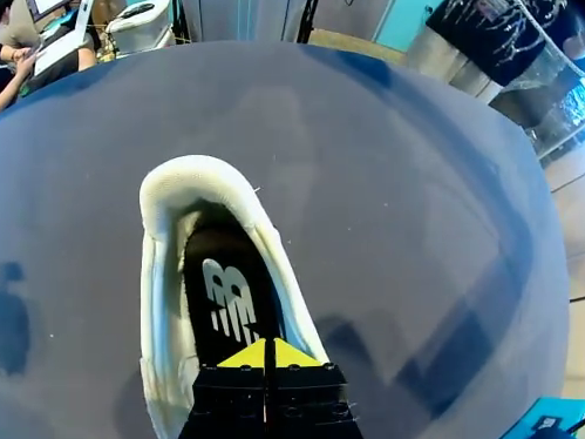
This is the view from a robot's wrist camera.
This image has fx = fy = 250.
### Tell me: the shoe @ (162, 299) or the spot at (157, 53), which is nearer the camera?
the shoe @ (162, 299)

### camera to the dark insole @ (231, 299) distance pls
about 11.8 cm

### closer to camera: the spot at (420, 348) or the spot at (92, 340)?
the spot at (92, 340)

